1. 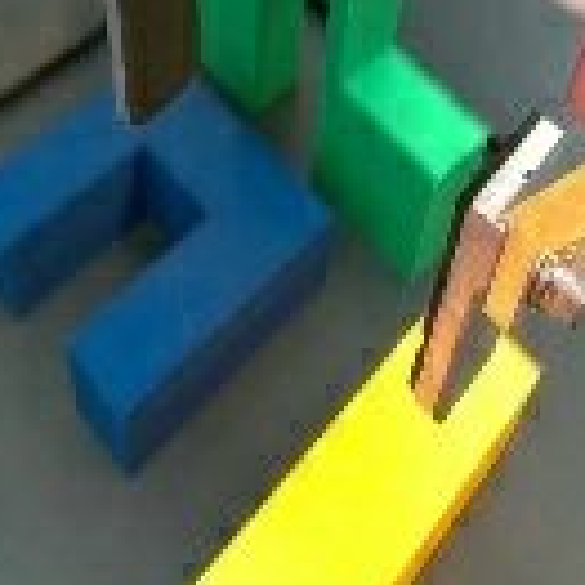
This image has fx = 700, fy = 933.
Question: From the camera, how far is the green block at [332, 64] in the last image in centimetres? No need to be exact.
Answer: 28 centimeters

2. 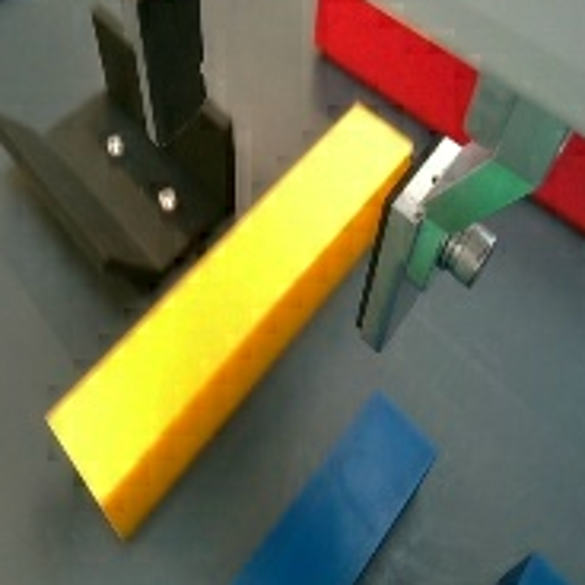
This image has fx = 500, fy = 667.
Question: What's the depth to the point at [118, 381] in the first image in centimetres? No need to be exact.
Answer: 22 centimeters

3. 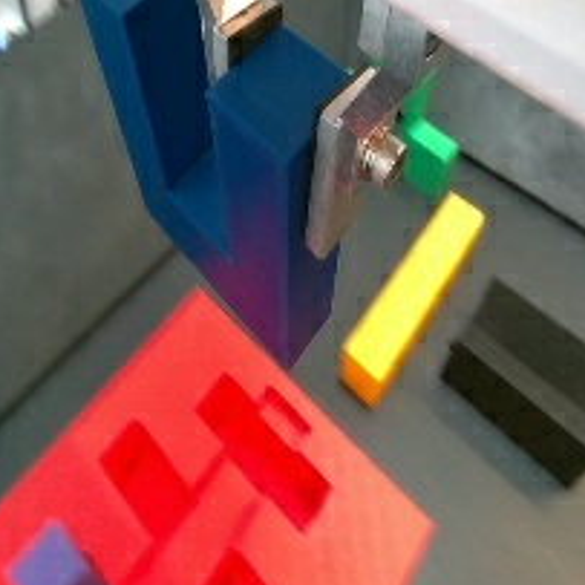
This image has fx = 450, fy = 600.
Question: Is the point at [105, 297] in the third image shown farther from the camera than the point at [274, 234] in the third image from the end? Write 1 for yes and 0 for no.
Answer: 1

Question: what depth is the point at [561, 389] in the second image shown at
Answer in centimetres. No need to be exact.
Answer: 25 centimeters

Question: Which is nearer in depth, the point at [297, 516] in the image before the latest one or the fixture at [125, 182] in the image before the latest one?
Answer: the point at [297, 516] in the image before the latest one

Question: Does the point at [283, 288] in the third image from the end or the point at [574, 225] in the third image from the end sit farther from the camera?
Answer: the point at [283, 288] in the third image from the end

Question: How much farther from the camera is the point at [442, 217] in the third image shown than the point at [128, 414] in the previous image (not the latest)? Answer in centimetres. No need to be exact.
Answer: 29 centimeters

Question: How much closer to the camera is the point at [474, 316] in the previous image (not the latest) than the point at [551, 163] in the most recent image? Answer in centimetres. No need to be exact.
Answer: 27 centimeters

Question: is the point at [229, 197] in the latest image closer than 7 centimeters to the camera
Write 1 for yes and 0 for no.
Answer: 0

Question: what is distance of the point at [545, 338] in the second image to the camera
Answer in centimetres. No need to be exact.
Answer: 26 centimeters

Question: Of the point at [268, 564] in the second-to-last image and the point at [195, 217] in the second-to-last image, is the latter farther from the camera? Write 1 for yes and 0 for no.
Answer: 1

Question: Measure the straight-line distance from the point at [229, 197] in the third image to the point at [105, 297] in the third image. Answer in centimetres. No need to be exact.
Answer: 33 centimeters

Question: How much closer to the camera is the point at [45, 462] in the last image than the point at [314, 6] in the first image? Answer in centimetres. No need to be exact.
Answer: 6 centimeters

